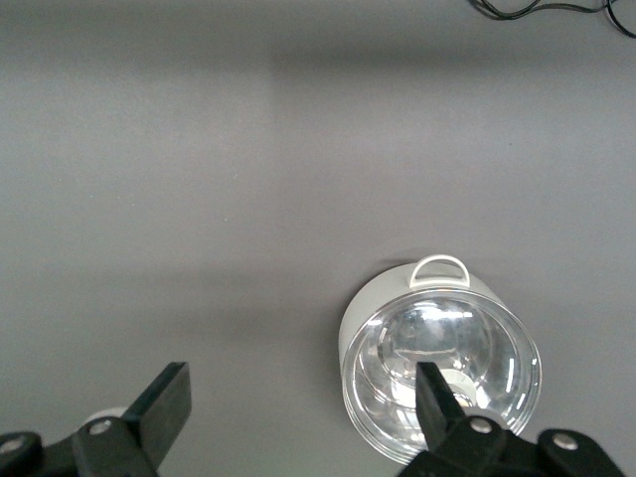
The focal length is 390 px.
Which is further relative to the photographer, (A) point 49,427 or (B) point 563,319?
(A) point 49,427

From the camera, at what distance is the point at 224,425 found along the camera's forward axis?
63.7 cm

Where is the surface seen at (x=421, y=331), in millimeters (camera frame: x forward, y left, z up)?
(571, -150, -136)

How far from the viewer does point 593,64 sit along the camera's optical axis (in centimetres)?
51.7

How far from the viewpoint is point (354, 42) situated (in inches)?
20.58

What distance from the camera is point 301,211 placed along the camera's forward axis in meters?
0.57

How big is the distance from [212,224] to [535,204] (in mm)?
474

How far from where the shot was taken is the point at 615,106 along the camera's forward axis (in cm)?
52.5

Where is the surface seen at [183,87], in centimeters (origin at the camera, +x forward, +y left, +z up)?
(54.1, 19.4, 21.5)

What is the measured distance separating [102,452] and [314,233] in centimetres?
48.4

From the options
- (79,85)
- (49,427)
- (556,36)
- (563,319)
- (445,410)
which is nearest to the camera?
(445,410)

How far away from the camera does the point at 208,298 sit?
59.6 cm

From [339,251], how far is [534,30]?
0.40 m

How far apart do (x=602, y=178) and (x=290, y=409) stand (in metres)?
0.59

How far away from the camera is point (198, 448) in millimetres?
646

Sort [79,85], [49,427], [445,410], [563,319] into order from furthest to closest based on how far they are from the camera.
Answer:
[49,427]
[563,319]
[79,85]
[445,410]

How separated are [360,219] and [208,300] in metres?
0.27

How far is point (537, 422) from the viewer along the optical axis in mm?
617

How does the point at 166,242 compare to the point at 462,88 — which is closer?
the point at 462,88

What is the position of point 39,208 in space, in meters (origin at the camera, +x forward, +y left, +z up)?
(0.579, 0.428, 0.048)

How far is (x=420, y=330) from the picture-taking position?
57.1cm

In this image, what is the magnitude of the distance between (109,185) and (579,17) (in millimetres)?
696

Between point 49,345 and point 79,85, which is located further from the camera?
point 49,345
